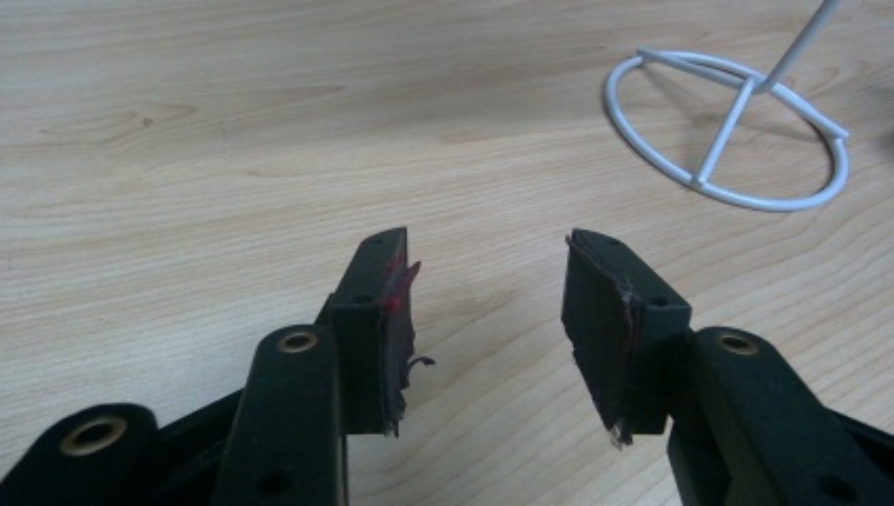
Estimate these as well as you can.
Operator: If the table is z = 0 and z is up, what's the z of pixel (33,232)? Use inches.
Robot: 0.0
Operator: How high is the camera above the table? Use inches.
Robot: 5.8
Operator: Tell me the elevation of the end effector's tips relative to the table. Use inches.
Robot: 2.1
